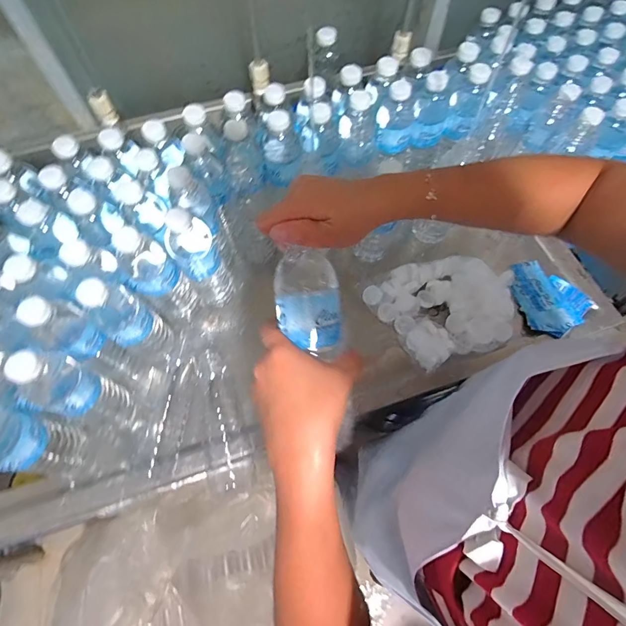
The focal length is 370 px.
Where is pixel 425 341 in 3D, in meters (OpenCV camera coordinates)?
(0.174, 0.043, 0.570)

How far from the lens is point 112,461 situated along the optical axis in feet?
1.80

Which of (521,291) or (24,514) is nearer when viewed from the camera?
(24,514)

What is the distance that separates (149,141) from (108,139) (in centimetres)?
5.4

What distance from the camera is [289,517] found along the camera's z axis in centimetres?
29.1

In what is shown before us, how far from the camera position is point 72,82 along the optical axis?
65.0 centimetres

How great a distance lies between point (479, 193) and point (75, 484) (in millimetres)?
620

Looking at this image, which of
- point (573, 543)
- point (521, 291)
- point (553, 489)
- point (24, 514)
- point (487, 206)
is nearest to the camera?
point (573, 543)

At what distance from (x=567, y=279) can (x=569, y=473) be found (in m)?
0.53

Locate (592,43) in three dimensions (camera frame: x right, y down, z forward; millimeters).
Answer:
(511, -492, 673)

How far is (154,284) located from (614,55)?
2.831 ft

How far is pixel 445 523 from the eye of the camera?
0.26 metres

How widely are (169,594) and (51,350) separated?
1.891ft

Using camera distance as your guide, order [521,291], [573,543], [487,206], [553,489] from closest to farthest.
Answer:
[573,543], [553,489], [487,206], [521,291]

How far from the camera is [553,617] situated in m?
0.18

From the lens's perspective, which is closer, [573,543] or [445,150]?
[573,543]

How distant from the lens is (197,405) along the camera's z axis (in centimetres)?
54.6

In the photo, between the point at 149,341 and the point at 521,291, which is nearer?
the point at 149,341

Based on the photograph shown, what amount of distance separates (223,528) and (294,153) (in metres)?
0.75

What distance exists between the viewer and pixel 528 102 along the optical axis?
2.227ft

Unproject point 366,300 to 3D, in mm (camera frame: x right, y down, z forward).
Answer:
(90, -21, 620)

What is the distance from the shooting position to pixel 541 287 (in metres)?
0.62

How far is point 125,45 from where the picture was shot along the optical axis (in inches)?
27.16
